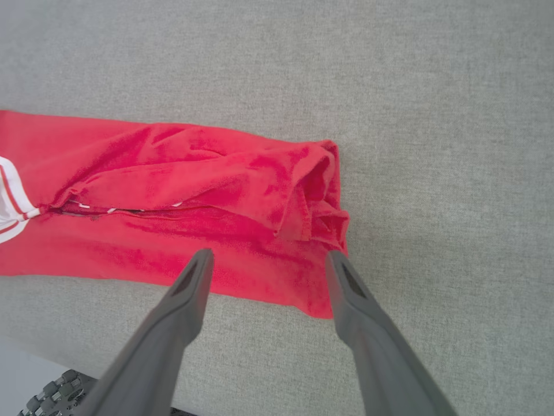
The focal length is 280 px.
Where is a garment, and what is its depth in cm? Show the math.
Pixel: (156, 173)
Edges: (128, 280), (146, 123)
Span in pixels = √((146 - 128)² + (280 - 123)²) = 158 px
Physical span ≈ 12.8 cm
Depth = focal length × physical span / span in pixels = 280 × 12.8 / 158 = 22.7 cm
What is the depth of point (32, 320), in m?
0.282
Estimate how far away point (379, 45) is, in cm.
21.1
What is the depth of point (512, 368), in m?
0.158
